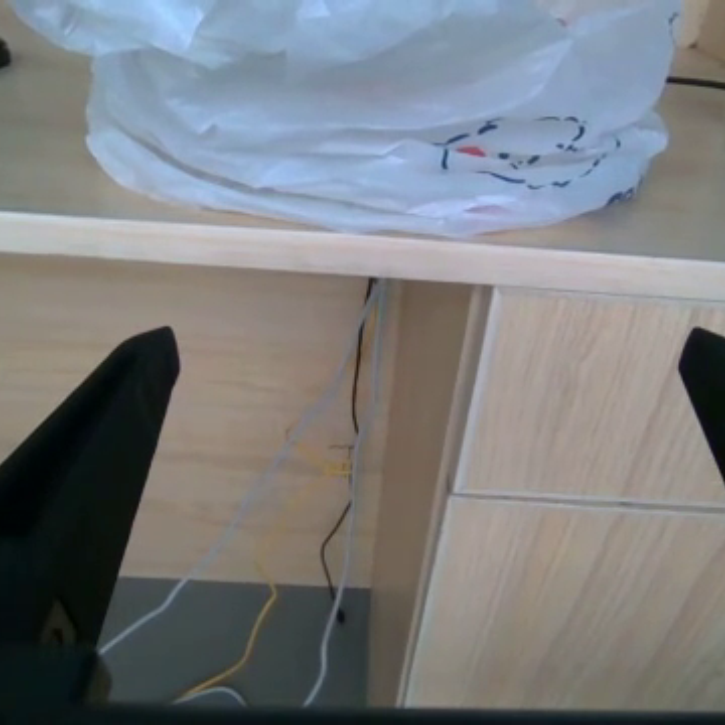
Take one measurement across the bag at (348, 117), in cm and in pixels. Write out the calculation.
Actual size ≈ 25.9 cm
Opposite edges: (87, 117), (657, 117)
Apparent size = 657 - 87 = 570 px
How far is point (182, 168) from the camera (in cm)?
26.7
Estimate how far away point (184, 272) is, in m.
0.795
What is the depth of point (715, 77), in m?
0.531
